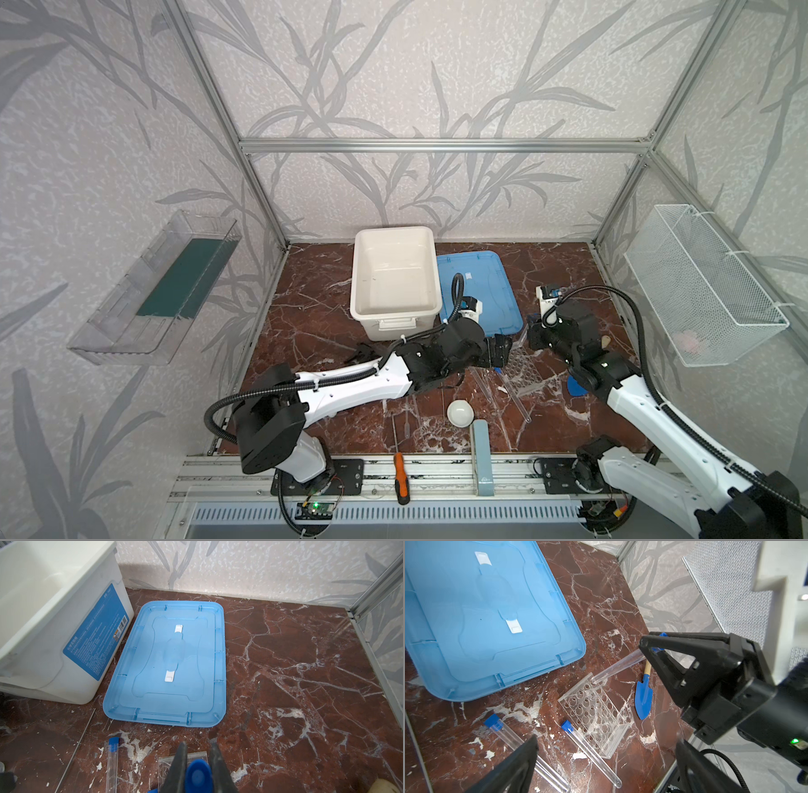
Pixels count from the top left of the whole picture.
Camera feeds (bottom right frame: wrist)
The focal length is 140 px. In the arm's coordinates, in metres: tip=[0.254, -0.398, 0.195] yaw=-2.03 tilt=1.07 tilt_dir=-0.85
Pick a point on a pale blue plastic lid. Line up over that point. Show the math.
Pale blue plastic lid: at (470, 617)
Spot straight below the gripper: (539, 746)
Error right in the picture ~ -0.141 m
Error up in the picture ~ 0.174 m
Picture right, in the arm's axes = (cos(yaw), sin(yaw)) = (cos(-2.03), sin(-2.03)) = (-0.443, -0.896)
Picture up, in the arm's axes = (-sin(yaw), cos(yaw)) = (0.896, -0.443)
Move = error right * picture right + error up * picture up = -0.141 * (-0.443, -0.896) + 0.174 * (0.896, -0.443) = (0.218, 0.049) m
Target = tip + move = (0.254, -0.398) + (0.218, 0.049) = (0.472, -0.349) m
Distance to move = sqrt(0.218**2 + 0.049**2) = 0.223 m
Lined up already (within 0.02 m)? 0.223 >= 0.02, so no
